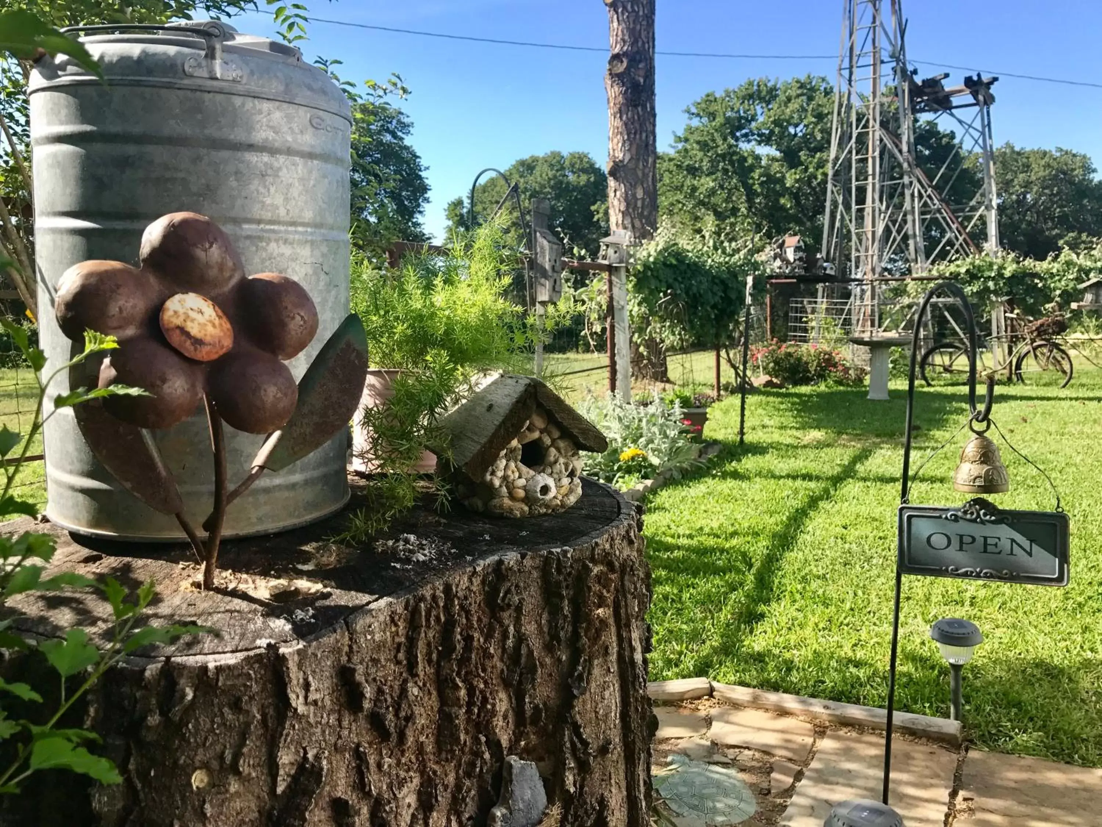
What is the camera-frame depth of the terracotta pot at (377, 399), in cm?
197.0
